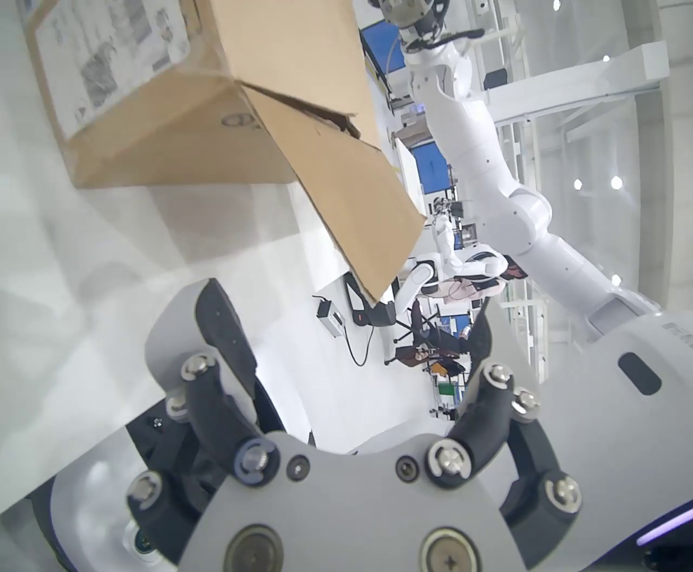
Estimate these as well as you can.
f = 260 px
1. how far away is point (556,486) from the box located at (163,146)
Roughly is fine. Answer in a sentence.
The distance is about 0.24 m.
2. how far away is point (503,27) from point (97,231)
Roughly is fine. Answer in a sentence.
The distance is about 6.56 m.
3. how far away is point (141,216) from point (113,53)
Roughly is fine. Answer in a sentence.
The distance is about 0.13 m.
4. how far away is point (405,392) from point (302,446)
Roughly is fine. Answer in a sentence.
The distance is about 3.64 m.
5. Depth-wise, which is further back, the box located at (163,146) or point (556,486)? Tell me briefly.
The box located at (163,146).
